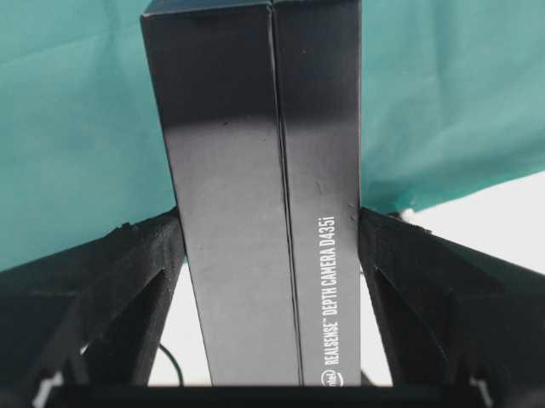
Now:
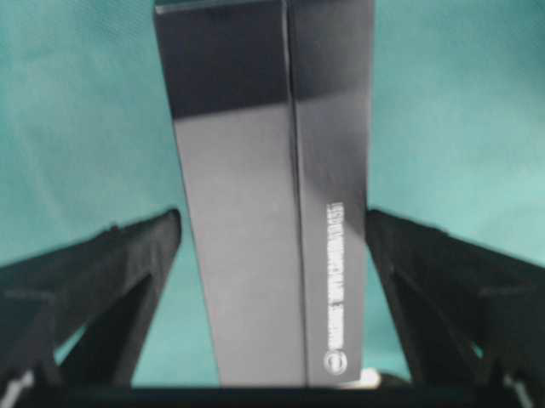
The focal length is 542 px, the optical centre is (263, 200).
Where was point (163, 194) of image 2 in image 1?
hidden
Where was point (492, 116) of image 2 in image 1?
[372, 39]
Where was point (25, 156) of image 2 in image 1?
[126, 77]
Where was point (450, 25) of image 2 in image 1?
out of view
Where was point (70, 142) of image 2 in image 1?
[147, 68]
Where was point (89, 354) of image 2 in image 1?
on the gripper
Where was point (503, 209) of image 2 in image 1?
[397, 99]
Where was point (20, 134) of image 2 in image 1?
[123, 65]
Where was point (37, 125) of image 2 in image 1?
[131, 59]
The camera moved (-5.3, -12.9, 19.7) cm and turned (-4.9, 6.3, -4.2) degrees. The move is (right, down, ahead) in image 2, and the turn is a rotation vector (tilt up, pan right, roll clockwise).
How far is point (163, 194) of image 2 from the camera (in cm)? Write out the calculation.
In image 1: hidden, so can't triangulate
Estimated depth: about 24.3 cm
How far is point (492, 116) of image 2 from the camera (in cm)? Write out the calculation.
In image 1: (372, 39)
Lens distortion: small
Corrected for the turn = (372, 39) rotated by (4.9, -6.3, 4.2) degrees = (327, -3)
Shift in x = 327 - 492 = -165 px
Pixels from centre = 327 - 263 = 64 px
Depth = (focal length * move right - pixels from centre * move ahead) / shift = (542 * (-5.3) - 64 * 19.7) / (-165) = (-2872.6 - 1260.8) / (-165) = -4133.4 / (-165) = 25.1 cm
